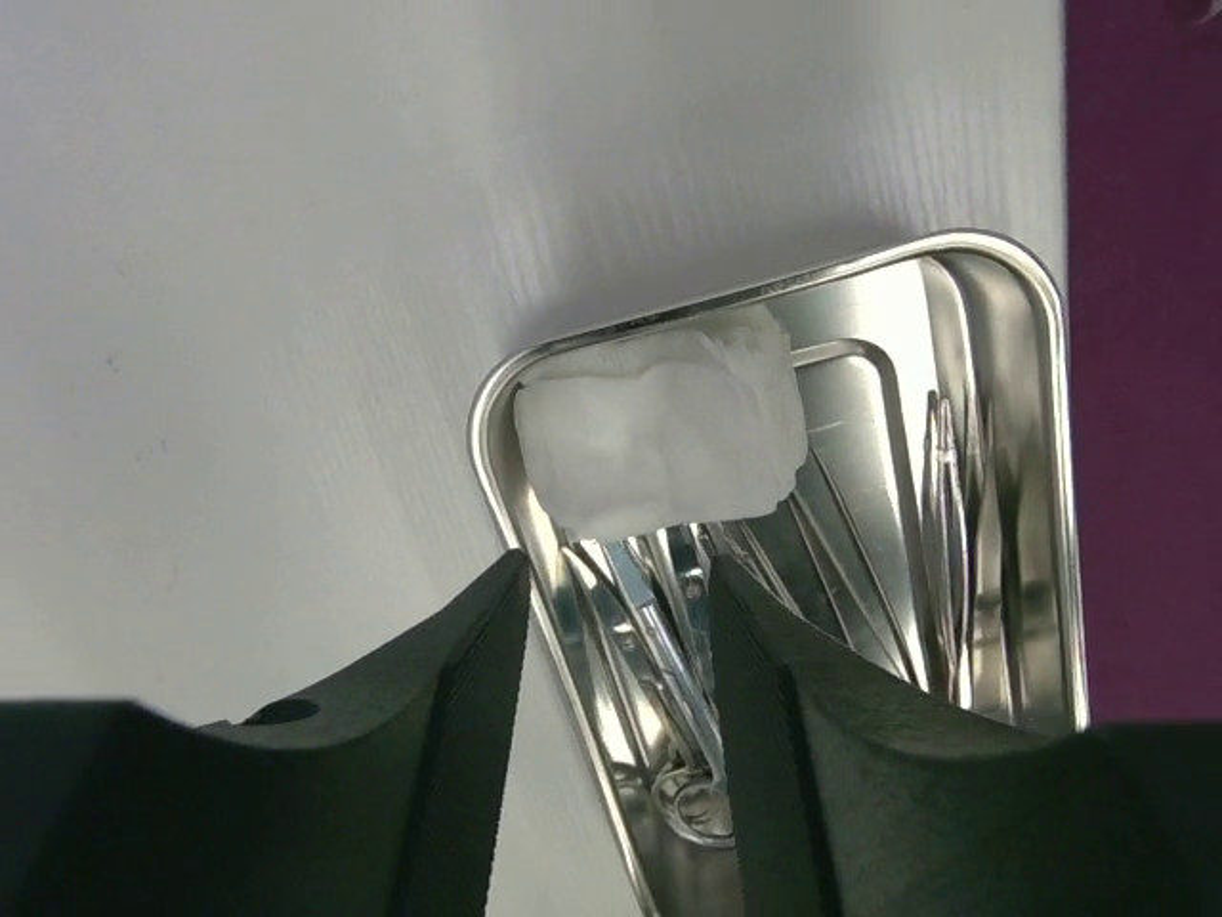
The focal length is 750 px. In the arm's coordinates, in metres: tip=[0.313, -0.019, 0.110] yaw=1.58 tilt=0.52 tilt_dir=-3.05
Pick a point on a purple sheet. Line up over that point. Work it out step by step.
Purple sheet: pixel (1142, 77)
Spot straight below the gripper: (632, 454)
Error right in the image ≈ 0.142 m
Error up in the image ≈ 0.103 m
Image right, in the arm's axes = (cos(yaw), sin(yaw)) = (cos(1.58), sin(1.58)) = (-0.009, 1.000)
Image up, in the arm's axes = (-sin(yaw), cos(yaw)) = (-1.000, -0.009)
Move = error right * image right + error up * image up = 0.142 * (-0.009, 1.000) + 0.103 * (-1.000, -0.009) = (-0.104, 0.141) m
Target = tip + move = (0.313, -0.019) + (-0.104, 0.141) = (0.209, 0.122) m
Distance to move = sqrt((-0.104)^2 + 0.141^2) = 0.175 m
Lined up before moving (within 0.02 m)? 0.175 >= 0.02, so no
